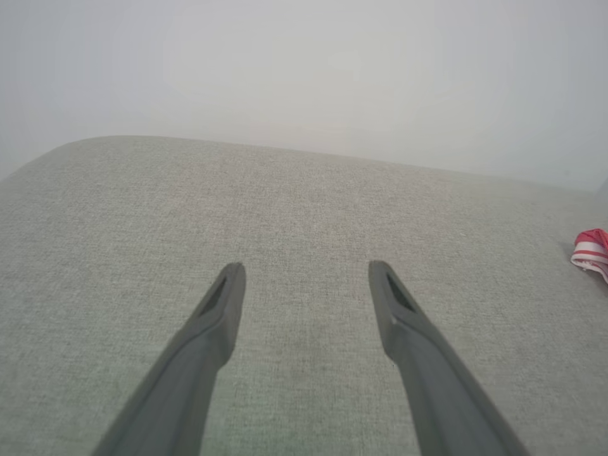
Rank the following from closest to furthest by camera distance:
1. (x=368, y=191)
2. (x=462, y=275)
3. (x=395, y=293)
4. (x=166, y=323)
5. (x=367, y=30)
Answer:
(x=395, y=293) < (x=166, y=323) < (x=462, y=275) < (x=368, y=191) < (x=367, y=30)

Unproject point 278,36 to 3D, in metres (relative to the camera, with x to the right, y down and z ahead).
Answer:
(-0.040, -0.308, 0.507)

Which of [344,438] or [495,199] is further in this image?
[495,199]

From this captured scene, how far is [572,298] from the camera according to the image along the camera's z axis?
0.733 ft

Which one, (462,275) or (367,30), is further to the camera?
(367,30)

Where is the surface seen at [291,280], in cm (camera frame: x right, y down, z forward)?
(-0.8, 3.7, 21.3)

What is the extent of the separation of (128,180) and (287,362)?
0.804 ft

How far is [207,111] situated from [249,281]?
0.465 meters

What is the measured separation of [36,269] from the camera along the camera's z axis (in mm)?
209

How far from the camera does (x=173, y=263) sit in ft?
0.713

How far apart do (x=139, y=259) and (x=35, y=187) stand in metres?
0.172

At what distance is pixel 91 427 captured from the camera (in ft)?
0.452

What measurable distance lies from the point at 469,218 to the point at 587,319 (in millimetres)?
123

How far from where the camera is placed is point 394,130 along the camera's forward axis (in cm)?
58.9

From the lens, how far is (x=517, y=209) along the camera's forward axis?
325mm

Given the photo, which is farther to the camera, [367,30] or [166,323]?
[367,30]

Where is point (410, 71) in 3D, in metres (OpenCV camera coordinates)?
(0.182, -0.266, 0.529)

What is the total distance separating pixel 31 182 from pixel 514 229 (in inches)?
18.69

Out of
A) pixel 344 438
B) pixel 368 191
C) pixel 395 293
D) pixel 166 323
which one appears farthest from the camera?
pixel 368 191

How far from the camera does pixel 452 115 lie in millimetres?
569

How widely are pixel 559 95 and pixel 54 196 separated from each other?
2.506ft

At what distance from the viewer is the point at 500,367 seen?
176 mm

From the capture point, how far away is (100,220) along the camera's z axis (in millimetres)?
253
